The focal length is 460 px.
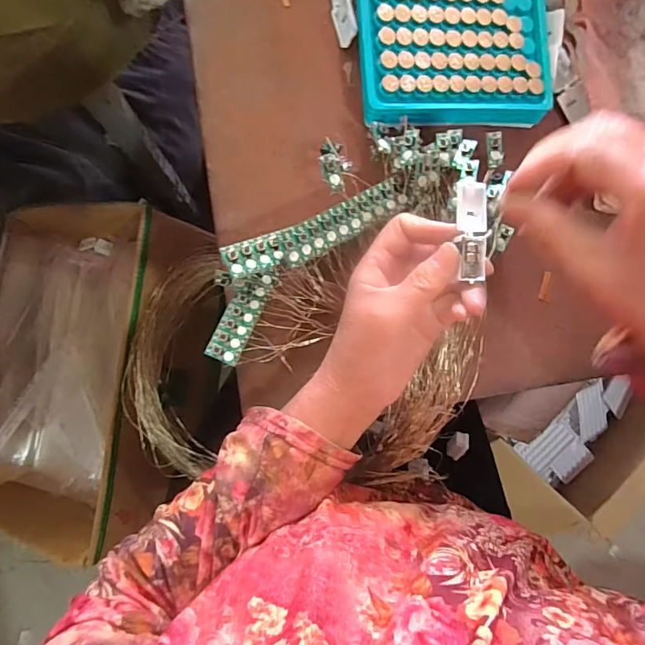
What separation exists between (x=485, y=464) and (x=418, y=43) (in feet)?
1.476

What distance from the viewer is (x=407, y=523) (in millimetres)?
297

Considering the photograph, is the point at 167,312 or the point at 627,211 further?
the point at 167,312

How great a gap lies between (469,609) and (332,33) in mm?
381

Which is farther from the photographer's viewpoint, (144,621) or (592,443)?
(592,443)

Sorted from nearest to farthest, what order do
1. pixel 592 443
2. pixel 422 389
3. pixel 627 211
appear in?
pixel 627 211
pixel 422 389
pixel 592 443

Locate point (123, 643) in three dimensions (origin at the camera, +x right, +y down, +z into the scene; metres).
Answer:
(-0.102, 0.166, 0.237)

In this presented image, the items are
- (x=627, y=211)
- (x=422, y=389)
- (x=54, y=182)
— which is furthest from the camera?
(x=54, y=182)

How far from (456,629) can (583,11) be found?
1.372 feet

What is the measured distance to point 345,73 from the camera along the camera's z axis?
13.37 inches

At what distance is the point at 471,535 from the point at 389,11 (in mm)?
350

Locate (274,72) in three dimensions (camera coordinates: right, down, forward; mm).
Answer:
(-33, -179, 336)

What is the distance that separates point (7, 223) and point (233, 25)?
1.726 ft

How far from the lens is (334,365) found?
27.6cm

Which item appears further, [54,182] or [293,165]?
[54,182]

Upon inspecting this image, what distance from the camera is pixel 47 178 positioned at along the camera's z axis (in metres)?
0.690

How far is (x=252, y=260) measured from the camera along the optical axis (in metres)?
0.293

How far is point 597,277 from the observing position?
0.204 meters

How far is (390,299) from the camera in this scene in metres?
0.262

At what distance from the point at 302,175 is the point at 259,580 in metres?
0.257

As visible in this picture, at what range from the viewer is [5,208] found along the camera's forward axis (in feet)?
2.229

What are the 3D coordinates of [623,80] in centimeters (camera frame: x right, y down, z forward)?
(23.1, -18.5, 34.1)

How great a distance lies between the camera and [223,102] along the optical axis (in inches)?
13.01
